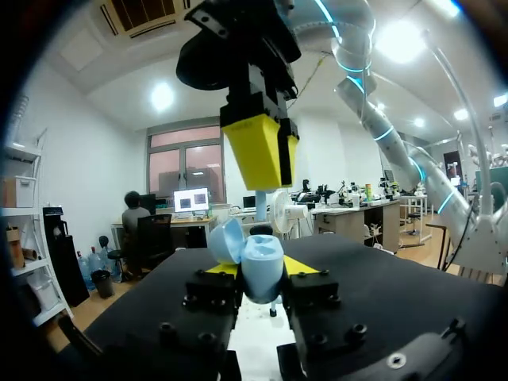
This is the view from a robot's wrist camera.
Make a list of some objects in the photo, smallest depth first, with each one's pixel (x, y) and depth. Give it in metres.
- white fan: [283, 214]; 1.262 m
- black office chair: [155, 245]; 1.371 m
- computer monitor: [148, 202]; 2.137 m
- computer monitor: [197, 199]; 2.325 m
- computer monitor: [248, 202]; 2.511 m

